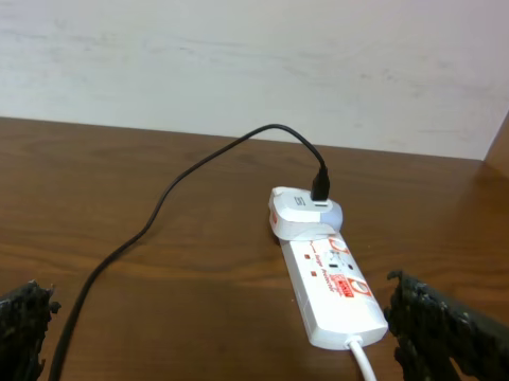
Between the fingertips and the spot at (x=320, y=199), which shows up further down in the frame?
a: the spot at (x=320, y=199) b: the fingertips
b
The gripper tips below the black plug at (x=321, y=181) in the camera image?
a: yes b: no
a
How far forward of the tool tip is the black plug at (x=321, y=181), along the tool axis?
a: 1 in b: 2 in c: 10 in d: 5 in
c
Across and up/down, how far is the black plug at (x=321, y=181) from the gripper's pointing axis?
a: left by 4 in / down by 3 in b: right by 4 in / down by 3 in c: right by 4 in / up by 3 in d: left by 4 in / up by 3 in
b
